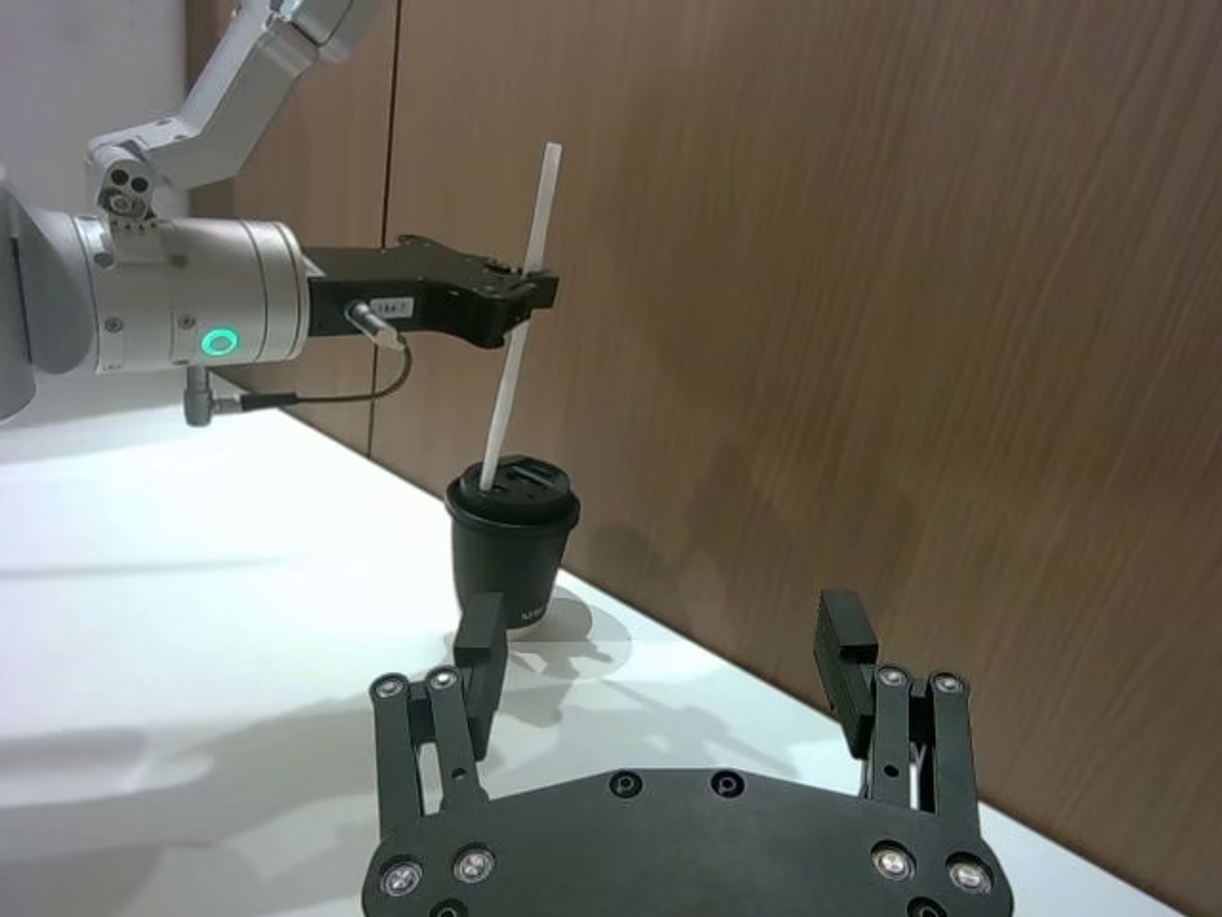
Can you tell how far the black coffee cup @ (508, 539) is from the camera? 46.4 centimetres.
